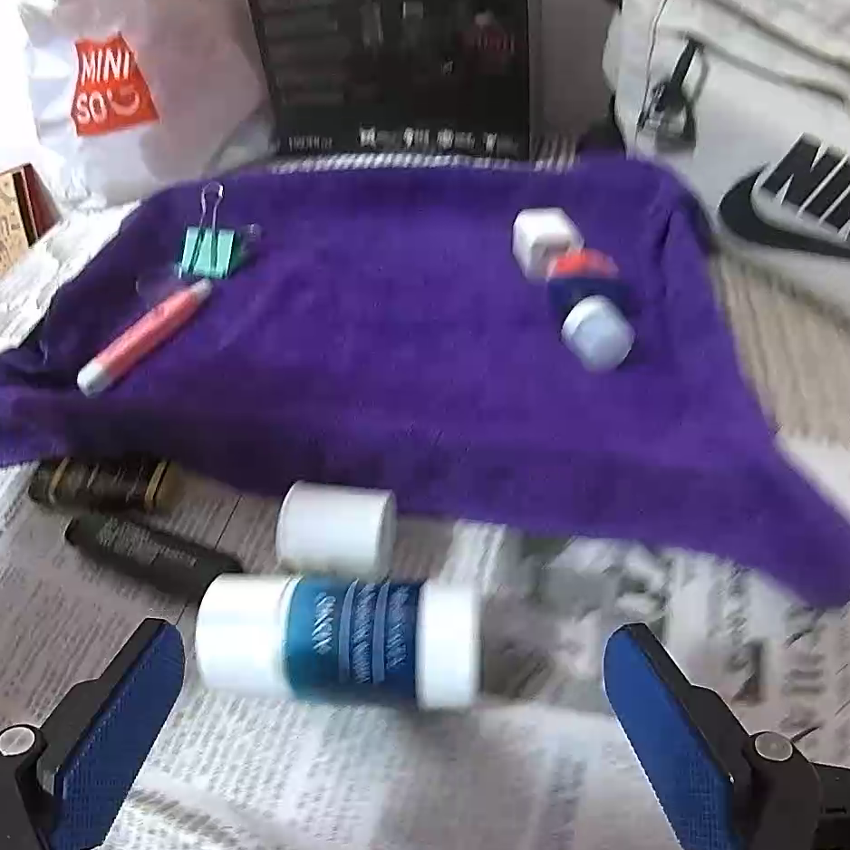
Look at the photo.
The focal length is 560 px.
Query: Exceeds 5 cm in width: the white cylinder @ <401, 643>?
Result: no
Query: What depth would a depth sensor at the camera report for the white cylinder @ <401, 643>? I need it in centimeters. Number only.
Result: 13.2
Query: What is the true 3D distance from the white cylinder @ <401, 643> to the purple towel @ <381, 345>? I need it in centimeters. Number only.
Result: 14.8
